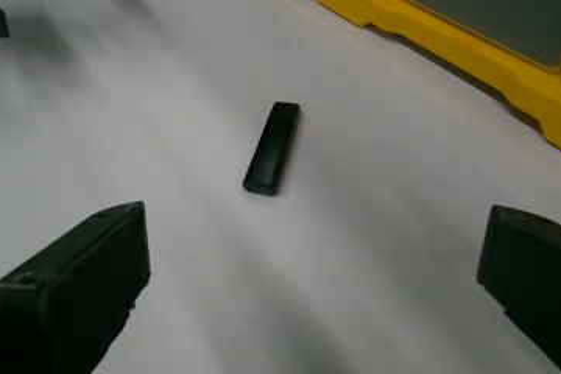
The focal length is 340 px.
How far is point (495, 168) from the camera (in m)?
0.173
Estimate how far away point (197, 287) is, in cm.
15.4
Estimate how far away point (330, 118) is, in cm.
20.2
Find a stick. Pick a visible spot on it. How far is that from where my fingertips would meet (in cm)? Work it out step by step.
Where the fingertips would meet: at (305, 206), depth ≈ 11.2 cm
Stick: at (271, 149), depth ≈ 18.3 cm
Forward = object depth - fingertip depth = 18.3 - 11.2 = 7.1 cm
Right of the fingertips ≈ -1.2 cm
Down from the fingertips ≈ -2.7 cm
Distance = sqrt(forward^2 + right^2 + down^2) = sqrt(7.1^2 + (-1.2)^2 + (-2.7)^2) = 7.7 cm
